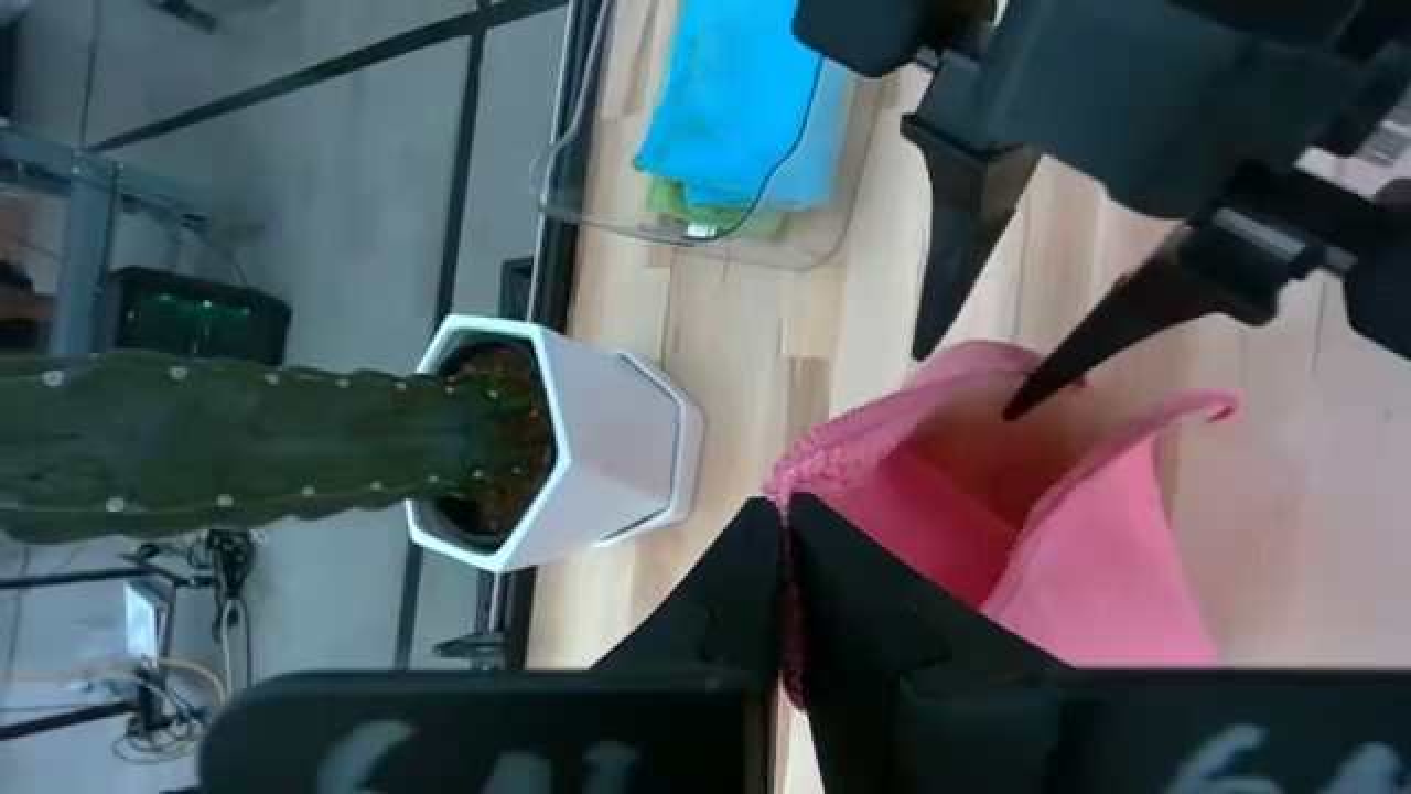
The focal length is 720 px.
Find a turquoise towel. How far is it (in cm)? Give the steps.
Position in the image: (733, 109)
Opposite edges: (661, 99), (846, 108)
Size in pixels = √((846 - 661)² + (108 - 99)²) = 185 px
Physical size ≈ 10.8 cm
Distance = focal length × physical size / size in pixels = 720 × 10.8 / 185 = 42.0 cm
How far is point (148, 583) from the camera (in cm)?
268.3
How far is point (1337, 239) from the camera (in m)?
0.160
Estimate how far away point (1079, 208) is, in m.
0.354
